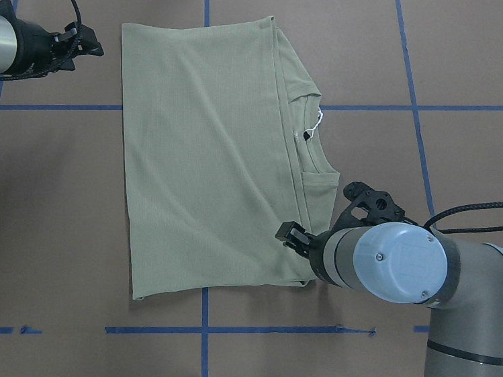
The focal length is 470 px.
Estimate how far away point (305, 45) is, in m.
0.950
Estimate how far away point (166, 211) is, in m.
0.802
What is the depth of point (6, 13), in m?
0.597
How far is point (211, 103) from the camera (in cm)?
89.0
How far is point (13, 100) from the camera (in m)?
0.897
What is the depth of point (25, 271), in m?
0.789
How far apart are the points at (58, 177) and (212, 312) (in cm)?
36.5
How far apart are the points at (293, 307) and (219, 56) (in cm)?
49.1
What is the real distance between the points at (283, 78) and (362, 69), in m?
0.161
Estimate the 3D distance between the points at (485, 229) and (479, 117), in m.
0.219
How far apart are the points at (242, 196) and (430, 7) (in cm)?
58.0
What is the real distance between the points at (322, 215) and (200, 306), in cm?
26.1
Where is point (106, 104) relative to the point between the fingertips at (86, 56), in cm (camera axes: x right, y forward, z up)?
0.3, 12.6, -6.2
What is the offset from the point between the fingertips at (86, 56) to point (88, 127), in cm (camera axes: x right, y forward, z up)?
-2.7, 11.3, -10.7
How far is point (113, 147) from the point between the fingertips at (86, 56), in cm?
17.4
